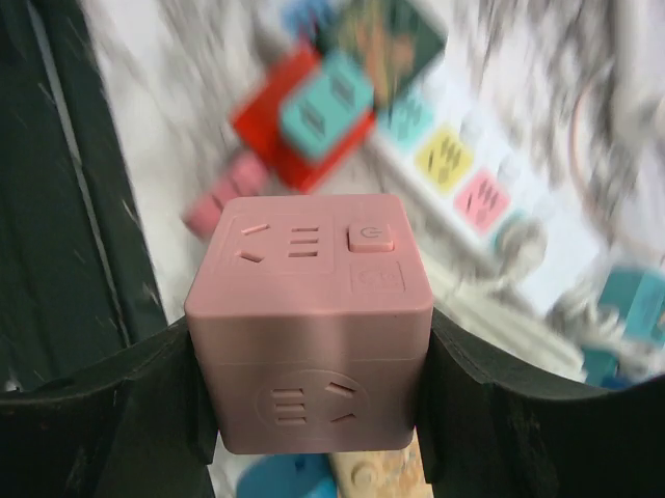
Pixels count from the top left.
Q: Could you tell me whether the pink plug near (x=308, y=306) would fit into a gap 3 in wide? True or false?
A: True
